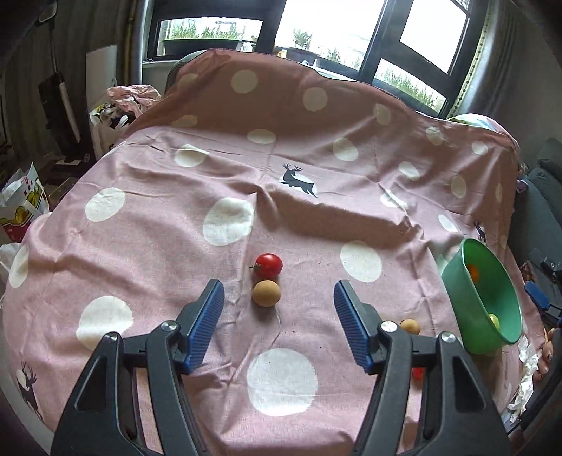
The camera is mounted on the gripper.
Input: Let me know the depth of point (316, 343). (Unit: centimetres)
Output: I'd estimate 19.1 centimetres.
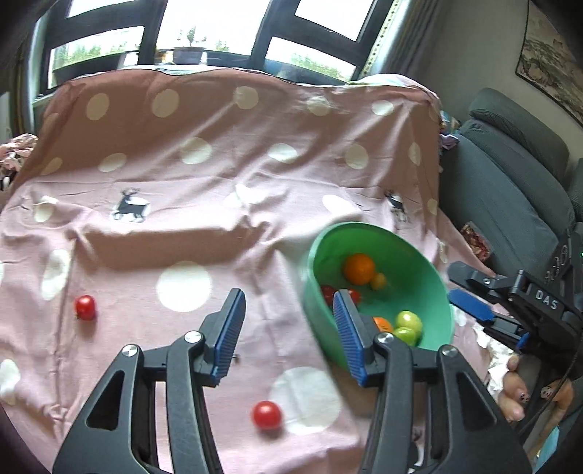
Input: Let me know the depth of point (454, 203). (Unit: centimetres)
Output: I'd estimate 58.4 centimetres.
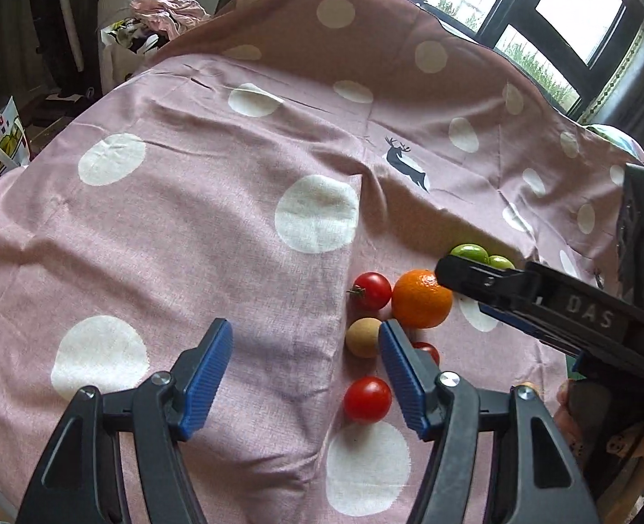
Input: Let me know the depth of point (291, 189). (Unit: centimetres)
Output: I'd estimate 21.2 centimetres.
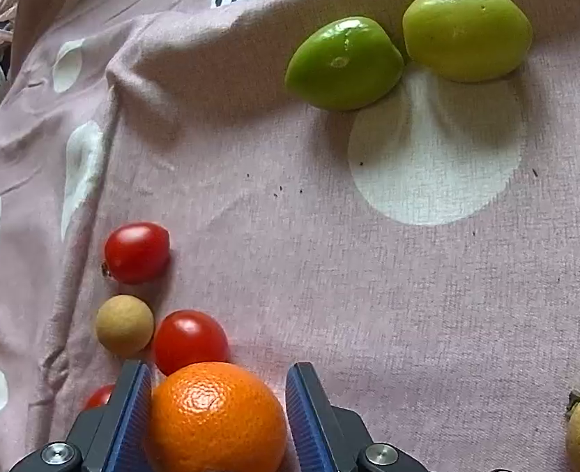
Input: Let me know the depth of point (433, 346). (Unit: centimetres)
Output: I'd estimate 12.1 centimetres.
